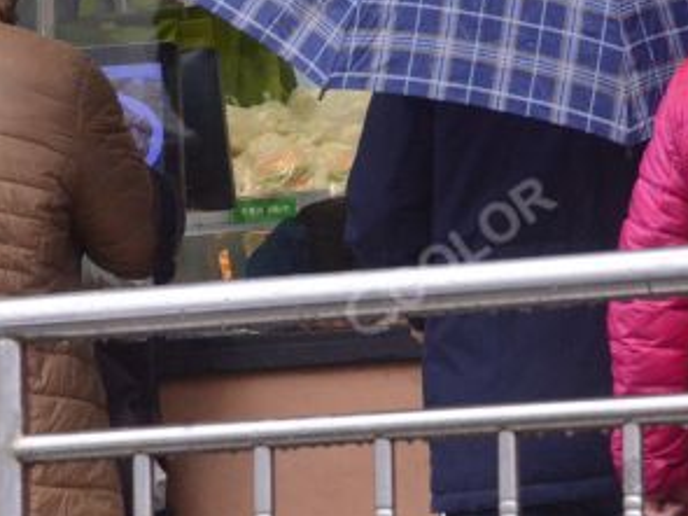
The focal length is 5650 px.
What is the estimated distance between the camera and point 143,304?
27.6ft

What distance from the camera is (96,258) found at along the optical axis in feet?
36.1

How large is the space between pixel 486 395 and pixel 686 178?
972 mm

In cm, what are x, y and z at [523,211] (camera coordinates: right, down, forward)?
(33, -9, 1048)

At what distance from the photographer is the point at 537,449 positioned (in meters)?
10.1

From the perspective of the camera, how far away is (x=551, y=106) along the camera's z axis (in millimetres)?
9719

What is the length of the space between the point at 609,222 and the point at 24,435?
227 cm

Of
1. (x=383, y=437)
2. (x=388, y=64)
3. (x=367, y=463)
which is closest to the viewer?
(x=383, y=437)

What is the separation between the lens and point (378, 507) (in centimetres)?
829

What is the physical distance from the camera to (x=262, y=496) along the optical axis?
27.3ft

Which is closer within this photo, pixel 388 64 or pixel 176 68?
pixel 388 64

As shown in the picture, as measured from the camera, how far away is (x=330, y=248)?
13.0 meters

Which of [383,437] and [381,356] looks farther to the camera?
[381,356]

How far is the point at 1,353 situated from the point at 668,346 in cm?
145

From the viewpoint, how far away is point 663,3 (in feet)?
33.0

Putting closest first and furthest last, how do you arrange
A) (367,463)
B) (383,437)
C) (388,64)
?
(383,437) → (388,64) → (367,463)

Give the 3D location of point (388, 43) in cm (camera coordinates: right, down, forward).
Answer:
(8, -37, 980)

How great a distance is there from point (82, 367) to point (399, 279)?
262cm

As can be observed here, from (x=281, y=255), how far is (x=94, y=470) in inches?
96.1

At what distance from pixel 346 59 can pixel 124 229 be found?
121 centimetres

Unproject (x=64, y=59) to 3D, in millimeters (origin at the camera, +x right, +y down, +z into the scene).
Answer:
(-539, -382, 10876)

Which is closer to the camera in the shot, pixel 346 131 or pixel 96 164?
pixel 96 164

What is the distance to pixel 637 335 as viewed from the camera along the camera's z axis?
9.56 metres
